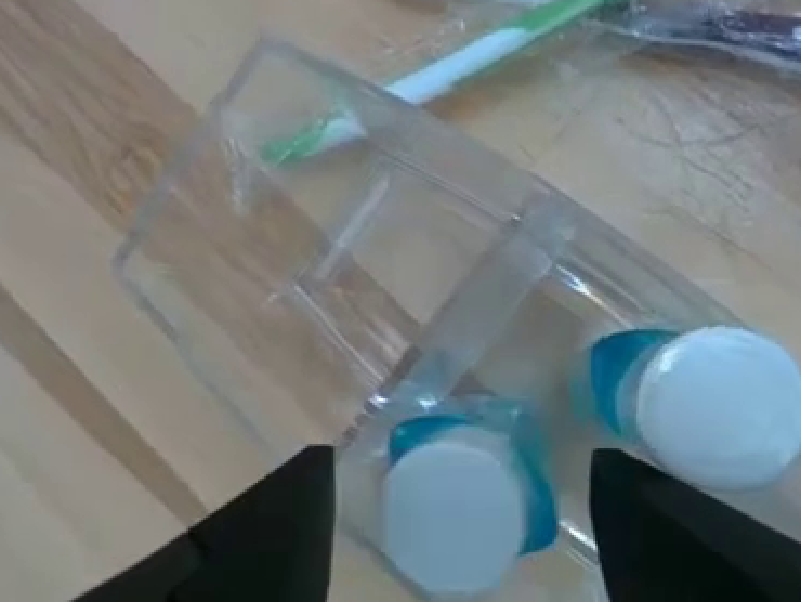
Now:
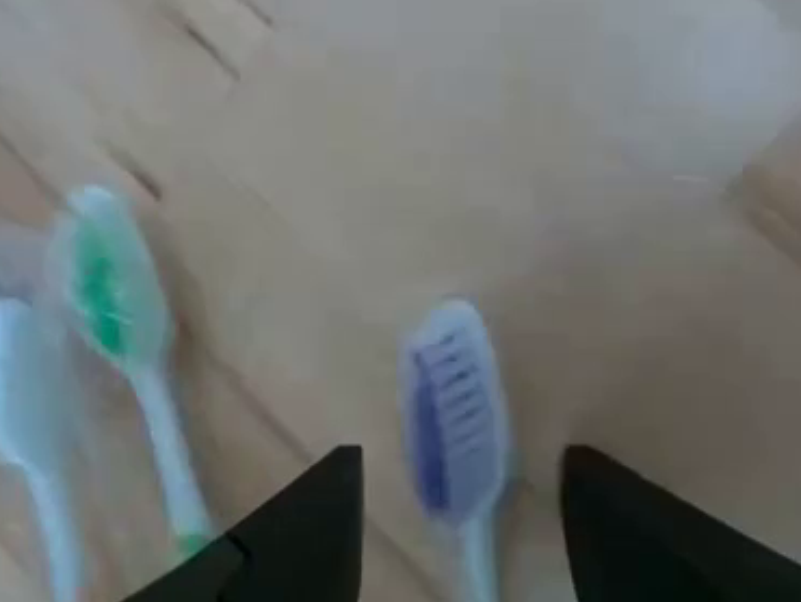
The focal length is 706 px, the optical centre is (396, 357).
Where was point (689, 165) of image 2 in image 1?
out of view
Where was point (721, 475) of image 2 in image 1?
out of view
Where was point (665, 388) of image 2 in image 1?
out of view
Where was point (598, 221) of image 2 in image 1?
out of view
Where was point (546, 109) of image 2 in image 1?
out of view
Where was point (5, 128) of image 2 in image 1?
out of view
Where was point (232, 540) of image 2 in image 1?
on the gripper
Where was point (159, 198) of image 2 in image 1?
out of view
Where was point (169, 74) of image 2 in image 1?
out of view
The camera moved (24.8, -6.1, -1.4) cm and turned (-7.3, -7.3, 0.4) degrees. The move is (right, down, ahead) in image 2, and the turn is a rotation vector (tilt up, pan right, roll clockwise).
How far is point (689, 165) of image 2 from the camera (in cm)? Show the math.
Same point in image 1: out of view, so can't triangulate
Depth ≈ 9.2 cm
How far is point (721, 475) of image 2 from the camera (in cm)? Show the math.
Same point in image 1: out of view, so can't triangulate
Depth ≈ 9.7 cm
